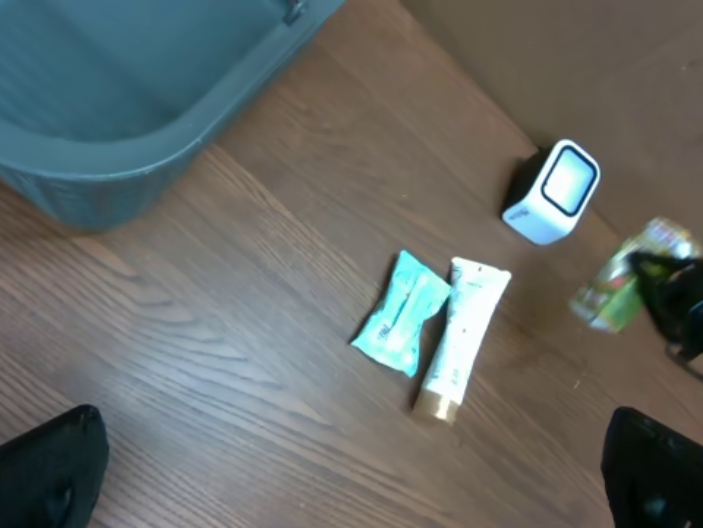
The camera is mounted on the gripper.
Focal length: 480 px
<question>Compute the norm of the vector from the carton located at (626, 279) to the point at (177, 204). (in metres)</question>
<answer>0.478</answer>
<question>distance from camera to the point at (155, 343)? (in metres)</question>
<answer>0.447</answer>
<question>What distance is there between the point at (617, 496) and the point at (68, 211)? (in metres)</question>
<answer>0.410</answer>
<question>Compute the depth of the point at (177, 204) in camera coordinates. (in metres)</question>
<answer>0.481</answer>
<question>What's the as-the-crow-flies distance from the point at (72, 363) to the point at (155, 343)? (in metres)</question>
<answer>0.070</answer>
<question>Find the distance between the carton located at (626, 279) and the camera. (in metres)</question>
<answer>0.509</answer>
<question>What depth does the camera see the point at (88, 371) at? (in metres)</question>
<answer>0.419</answer>
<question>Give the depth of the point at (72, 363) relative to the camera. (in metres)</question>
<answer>0.415</answer>
